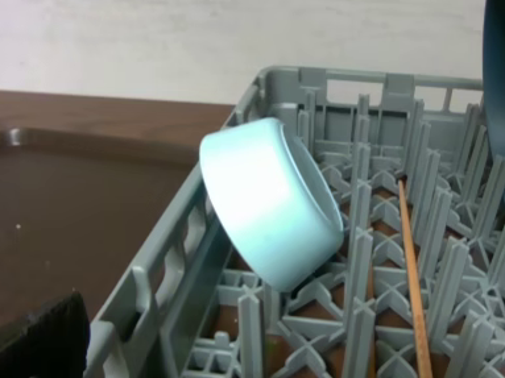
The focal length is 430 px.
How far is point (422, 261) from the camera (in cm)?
31.3
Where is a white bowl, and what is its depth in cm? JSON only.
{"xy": [276, 207], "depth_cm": 23.8}
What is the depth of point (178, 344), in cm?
23.6
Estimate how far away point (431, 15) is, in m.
0.547
